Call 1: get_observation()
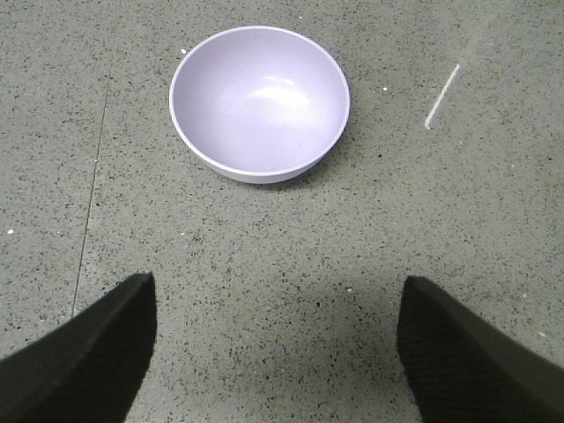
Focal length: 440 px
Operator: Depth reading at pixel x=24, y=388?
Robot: roughly 0.066 m
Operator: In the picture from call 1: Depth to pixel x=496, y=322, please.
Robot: roughly 0.323 m
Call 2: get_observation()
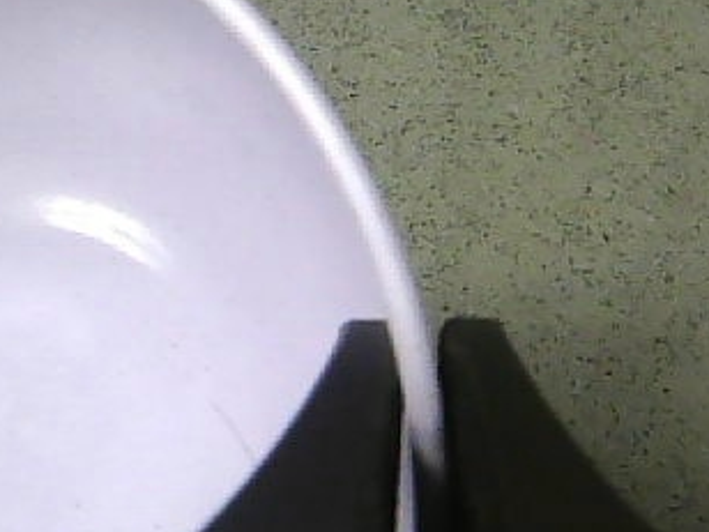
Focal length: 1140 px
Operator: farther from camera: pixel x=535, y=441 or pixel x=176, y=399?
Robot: pixel x=176, y=399
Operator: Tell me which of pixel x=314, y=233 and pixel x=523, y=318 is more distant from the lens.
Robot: pixel x=523, y=318
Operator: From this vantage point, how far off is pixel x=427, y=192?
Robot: roughly 0.435 m
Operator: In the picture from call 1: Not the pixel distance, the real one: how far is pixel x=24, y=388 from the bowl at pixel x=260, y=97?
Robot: roughly 0.332 m
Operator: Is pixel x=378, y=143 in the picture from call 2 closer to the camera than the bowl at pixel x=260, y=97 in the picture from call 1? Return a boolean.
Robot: false
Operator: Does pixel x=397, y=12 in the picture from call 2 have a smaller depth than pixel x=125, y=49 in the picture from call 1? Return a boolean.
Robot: false
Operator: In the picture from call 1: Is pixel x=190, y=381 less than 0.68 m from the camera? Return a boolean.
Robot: true
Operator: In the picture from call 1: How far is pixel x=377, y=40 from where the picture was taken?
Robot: roughly 0.429 m
